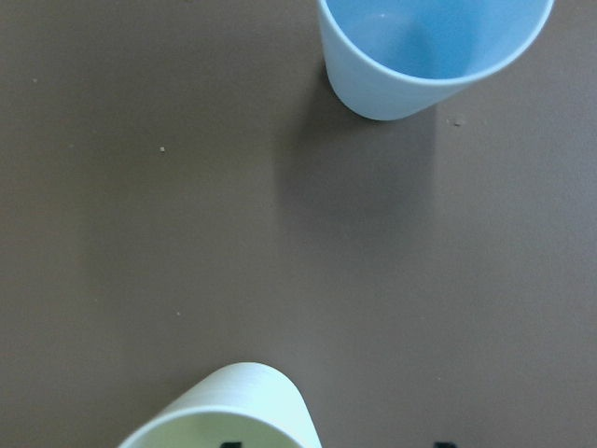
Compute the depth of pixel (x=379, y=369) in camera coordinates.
I'd estimate 8.3 in.
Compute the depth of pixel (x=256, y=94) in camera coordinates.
I'd estimate 8.5 in.
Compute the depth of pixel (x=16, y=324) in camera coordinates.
I'd estimate 8.3 in.
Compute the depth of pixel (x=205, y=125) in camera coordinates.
I'd estimate 8.5 in.
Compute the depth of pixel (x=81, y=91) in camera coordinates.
I'd estimate 8.5 in.
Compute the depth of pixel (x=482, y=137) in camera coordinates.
I'd estimate 8.5 in.
